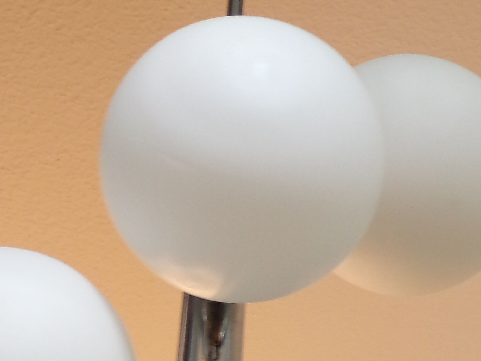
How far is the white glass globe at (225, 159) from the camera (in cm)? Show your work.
Edge pixels: (241, 15), (241, 303)
Actual size: about 14.7 cm
Size in pixels = 303 - 15 = 288 px
Focal length: about 1280 px
Depth = focal length * actual size / size in pixels = 1280 * 14.7 / 288 = 65.3 cm
